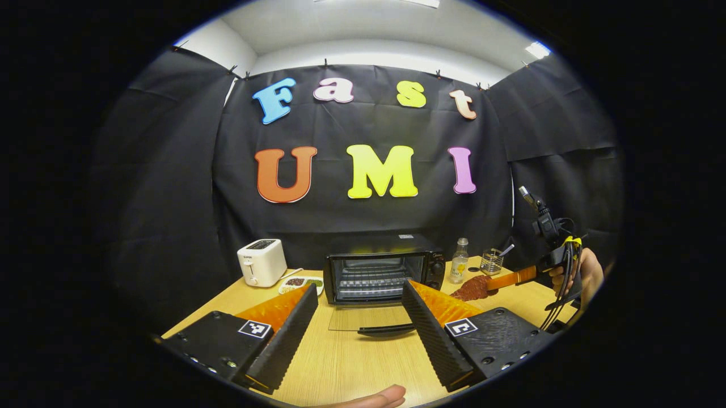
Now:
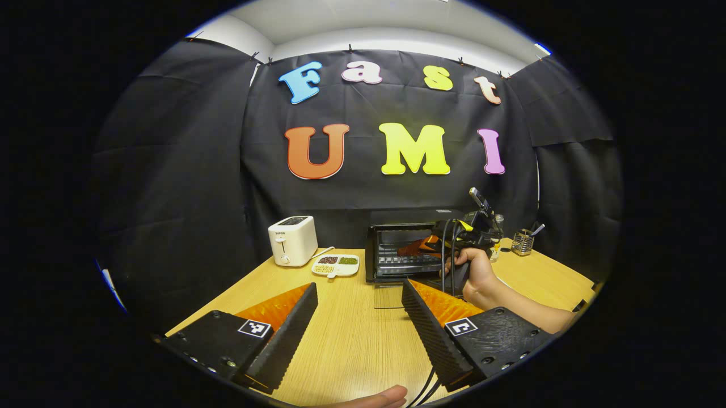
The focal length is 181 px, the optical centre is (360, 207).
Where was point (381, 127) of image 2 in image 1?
[349, 149]
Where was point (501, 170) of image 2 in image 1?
[472, 189]
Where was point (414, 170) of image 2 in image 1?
[380, 193]
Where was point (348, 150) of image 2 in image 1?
[315, 173]
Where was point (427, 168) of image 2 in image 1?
[394, 190]
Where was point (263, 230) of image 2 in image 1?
[234, 252]
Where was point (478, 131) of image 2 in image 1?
[450, 150]
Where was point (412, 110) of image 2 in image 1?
[381, 130]
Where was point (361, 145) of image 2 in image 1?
[328, 169]
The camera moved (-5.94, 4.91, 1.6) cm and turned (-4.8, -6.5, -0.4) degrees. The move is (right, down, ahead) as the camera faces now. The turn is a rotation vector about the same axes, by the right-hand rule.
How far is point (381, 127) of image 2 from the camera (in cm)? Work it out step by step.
In image 1: (349, 149)
Lens distortion: too large to triangulate
Depth ≈ 76.9 cm
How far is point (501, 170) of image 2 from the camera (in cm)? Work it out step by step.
In image 1: (472, 189)
Lens distortion: too large to triangulate
Depth ≈ 74.4 cm
